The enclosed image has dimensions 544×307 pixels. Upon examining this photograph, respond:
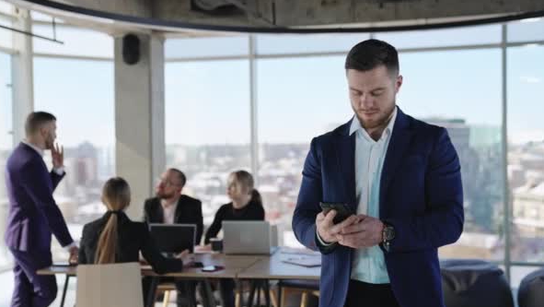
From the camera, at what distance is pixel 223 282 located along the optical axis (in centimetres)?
576

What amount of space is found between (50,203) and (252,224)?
1.71 metres

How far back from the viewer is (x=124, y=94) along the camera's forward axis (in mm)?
9273

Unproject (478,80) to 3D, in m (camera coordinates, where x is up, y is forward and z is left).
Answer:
(1.05, 9.39, -2.97)

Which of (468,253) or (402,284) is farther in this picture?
(468,253)

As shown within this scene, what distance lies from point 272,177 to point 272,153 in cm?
40

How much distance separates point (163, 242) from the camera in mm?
5798

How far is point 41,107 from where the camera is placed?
10.7 m

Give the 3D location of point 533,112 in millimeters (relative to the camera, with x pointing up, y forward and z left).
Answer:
(588, 9271, -3712)

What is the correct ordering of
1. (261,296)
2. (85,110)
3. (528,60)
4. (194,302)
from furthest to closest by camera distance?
(85,110) → (528,60) → (261,296) → (194,302)

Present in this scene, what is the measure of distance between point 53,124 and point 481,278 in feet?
13.9

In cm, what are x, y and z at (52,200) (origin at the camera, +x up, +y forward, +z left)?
(-38, 526, 177)

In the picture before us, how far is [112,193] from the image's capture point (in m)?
4.78

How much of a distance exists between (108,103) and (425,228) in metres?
9.85

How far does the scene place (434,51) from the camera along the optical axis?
31.3 ft

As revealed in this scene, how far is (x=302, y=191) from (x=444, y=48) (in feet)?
26.2

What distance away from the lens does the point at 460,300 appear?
6.34 metres

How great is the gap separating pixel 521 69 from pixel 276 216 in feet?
14.0

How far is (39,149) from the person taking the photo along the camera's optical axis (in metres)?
5.28

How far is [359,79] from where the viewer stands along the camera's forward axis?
1.83m

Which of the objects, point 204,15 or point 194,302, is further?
point 204,15

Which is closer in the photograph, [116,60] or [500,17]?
[500,17]

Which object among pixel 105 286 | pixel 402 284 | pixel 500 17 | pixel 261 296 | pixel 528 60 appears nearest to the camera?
pixel 402 284
